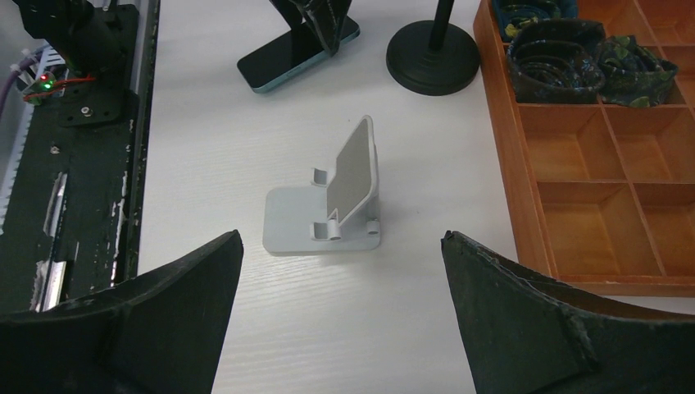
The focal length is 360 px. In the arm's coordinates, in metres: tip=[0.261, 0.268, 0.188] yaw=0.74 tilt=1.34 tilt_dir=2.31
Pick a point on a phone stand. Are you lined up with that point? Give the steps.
Phone stand: at (348, 176)
Going straight down, the gripper lands at: (341, 307)
Offset right in the picture ~ 0.005 m
Offset up in the picture ~ 0.081 m
Picture right, in the arm's axes = (cos(yaw), sin(yaw)) = (cos(0.74), sin(0.74)) = (0.738, 0.674)
Picture up, in the arm's axes = (-sin(yaw), cos(yaw)) = (-0.674, 0.738)
Move = offset right * picture right + offset up * picture up = 0.005 * (0.738, 0.674) + 0.081 * (-0.674, 0.738) = (-0.051, 0.063) m
New position = tip + move = (0.261, 0.268) + (-0.051, 0.063) = (0.210, 0.331) m
Distance to move = sqrt((-0.051)**2 + 0.063**2) = 0.081 m
Lined up (within 0.02 m)? 0.081 >= 0.02, so no
